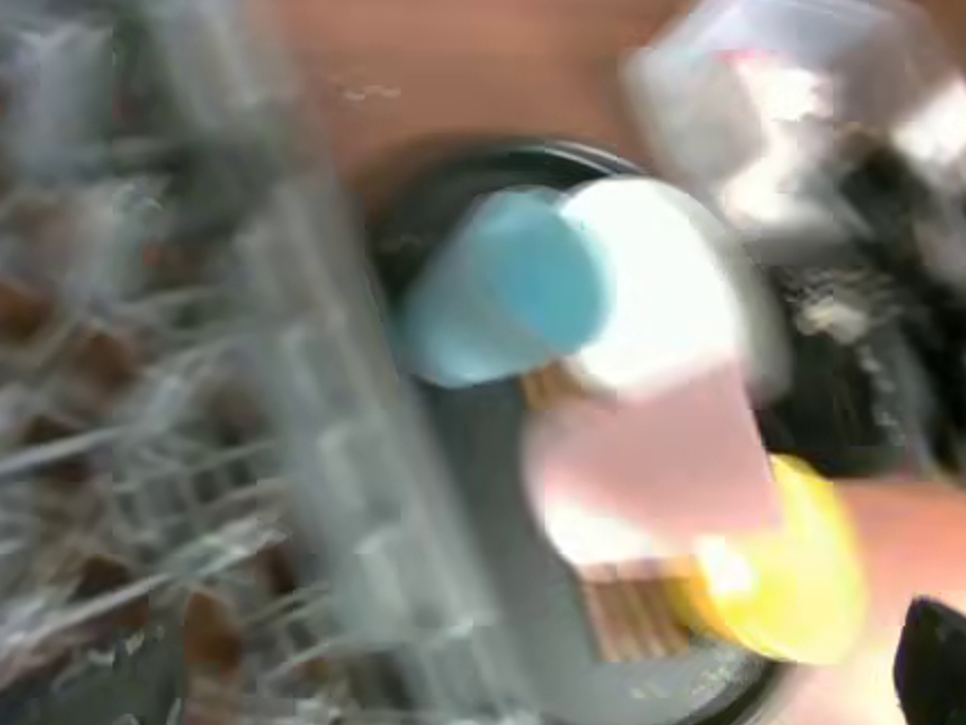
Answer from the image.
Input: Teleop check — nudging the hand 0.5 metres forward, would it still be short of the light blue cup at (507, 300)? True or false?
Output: False.
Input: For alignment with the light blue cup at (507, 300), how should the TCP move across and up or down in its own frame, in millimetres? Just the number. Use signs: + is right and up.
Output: [-16, -31]
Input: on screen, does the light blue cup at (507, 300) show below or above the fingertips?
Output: Above.
